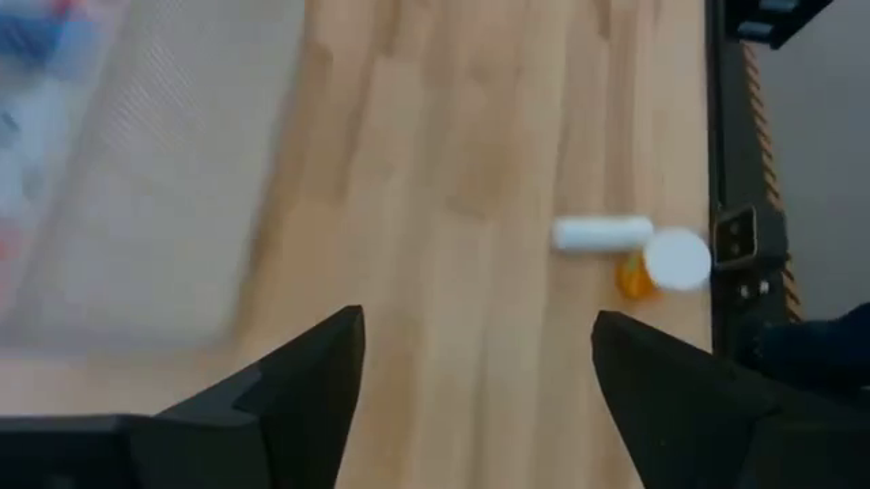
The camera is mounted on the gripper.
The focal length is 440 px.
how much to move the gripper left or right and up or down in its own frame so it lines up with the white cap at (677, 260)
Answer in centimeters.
You'd move 15.3 centimeters to the right and 5.4 centimeters down.
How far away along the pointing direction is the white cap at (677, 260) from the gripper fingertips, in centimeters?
18.3 centimeters along the approach axis.
